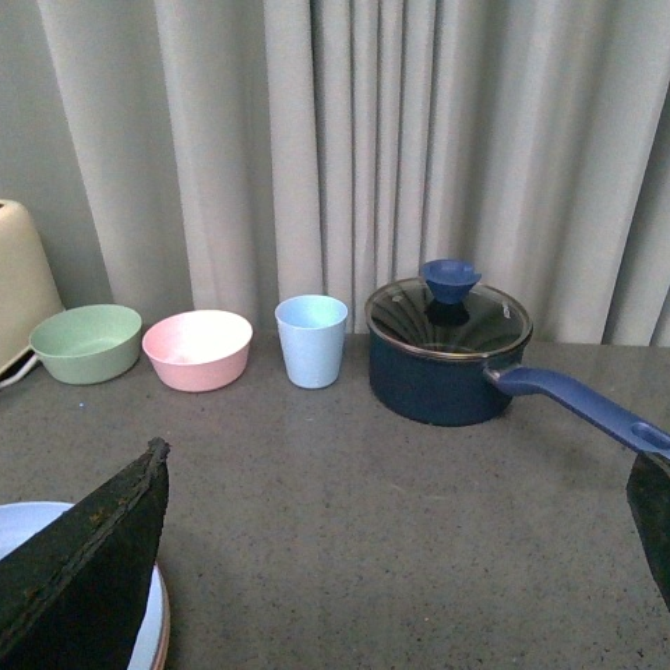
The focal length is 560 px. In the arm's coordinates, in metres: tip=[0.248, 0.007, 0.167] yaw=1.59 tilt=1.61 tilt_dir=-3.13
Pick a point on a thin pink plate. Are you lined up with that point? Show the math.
Thin pink plate: pixel (159, 631)
Going straight down, the gripper lands: below the image
Error right in the image ≈ -0.125 m
Error up in the image ≈ 0.128 m
Image right, in the arm's axes = (cos(yaw), sin(yaw)) = (cos(1.59), sin(1.59)) = (-0.019, 1.000)
Image up, in the arm's axes = (-sin(yaw), cos(yaw)) = (-1.000, -0.019)
Move = error right × image right + error up × image up = -0.125 × (-0.019, 1.000) + 0.128 × (-1.000, -0.019) = (-0.126, -0.127) m
Target = tip + move = (0.248, 0.007) + (-0.126, -0.127) = (0.122, -0.120) m
Distance to move = √((-0.126)² + (-0.127)²) = 0.179 m
Lined up (within 0.02 m)? 0.179 ≥ 0.02, so no
